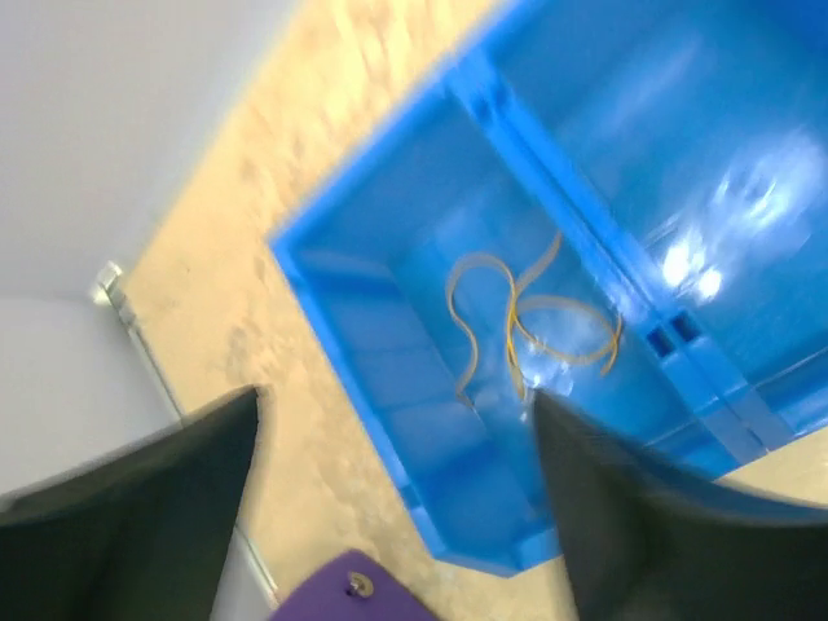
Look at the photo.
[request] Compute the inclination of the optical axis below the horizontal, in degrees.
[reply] 60°.
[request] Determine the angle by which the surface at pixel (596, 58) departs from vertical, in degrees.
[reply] 1°.
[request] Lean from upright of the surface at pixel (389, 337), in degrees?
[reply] 2°.
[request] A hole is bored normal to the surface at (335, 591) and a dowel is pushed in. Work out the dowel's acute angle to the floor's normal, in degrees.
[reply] 83°.
